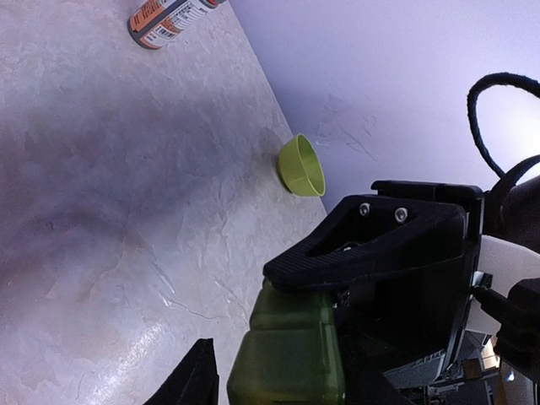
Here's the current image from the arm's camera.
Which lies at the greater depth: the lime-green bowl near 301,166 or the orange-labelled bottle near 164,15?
the lime-green bowl
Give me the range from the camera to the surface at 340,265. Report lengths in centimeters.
approximately 9.2 centimeters
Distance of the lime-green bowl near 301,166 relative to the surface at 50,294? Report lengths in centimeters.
approximately 38.3 centimeters
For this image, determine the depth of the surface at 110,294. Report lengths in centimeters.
approximately 17.3 centimeters
